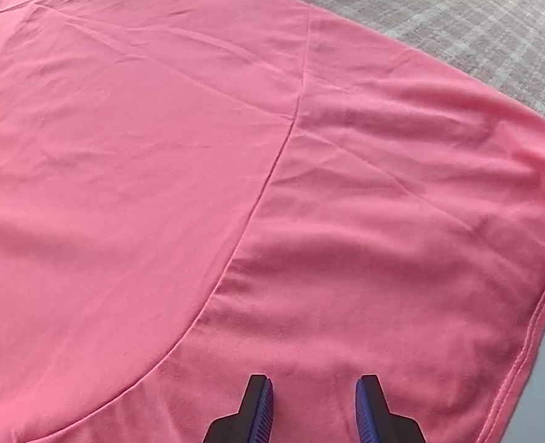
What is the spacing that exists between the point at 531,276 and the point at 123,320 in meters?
0.172

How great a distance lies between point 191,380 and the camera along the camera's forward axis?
0.386ft

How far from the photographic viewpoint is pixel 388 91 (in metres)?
0.187

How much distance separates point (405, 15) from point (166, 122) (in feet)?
0.645

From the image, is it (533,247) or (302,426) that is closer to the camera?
(302,426)

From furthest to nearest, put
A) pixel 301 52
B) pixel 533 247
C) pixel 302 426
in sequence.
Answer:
1. pixel 301 52
2. pixel 533 247
3. pixel 302 426

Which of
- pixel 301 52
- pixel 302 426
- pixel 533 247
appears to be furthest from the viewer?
pixel 301 52

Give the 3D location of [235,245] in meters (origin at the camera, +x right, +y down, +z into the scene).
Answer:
(-0.013, 0.008, 0.138)

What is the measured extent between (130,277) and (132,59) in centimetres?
12.9

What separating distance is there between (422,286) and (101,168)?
0.143 metres

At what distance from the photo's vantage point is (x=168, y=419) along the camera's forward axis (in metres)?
0.111

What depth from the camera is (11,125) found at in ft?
0.543

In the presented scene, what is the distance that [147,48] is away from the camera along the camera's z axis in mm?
196

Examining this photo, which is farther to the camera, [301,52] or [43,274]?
[301,52]

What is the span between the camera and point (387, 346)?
0.126 metres

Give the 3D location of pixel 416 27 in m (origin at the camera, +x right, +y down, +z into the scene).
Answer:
(0.097, -0.146, 0.237)

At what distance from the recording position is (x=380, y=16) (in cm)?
23.9

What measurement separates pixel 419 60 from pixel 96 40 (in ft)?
0.641

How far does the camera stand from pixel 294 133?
0.168 meters

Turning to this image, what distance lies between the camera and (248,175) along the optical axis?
0.156 m

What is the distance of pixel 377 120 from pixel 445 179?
0.142 ft

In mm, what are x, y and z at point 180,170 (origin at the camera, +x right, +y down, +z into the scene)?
(-39, -22, 156)

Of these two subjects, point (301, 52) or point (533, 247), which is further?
point (301, 52)
